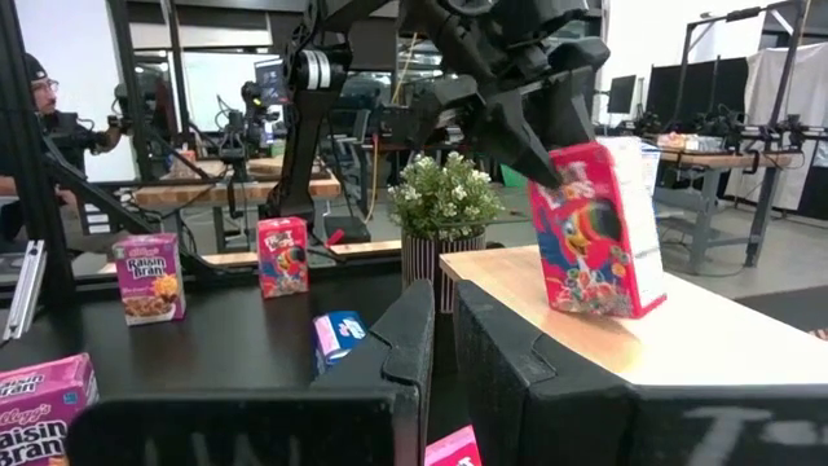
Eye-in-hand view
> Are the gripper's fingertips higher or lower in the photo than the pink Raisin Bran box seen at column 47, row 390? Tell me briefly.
The gripper's fingertips are higher in the photo.
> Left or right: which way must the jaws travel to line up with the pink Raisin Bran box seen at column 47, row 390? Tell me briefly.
Left, no doubt.
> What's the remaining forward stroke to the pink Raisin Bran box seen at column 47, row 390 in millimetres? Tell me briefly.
120 millimeters forward.
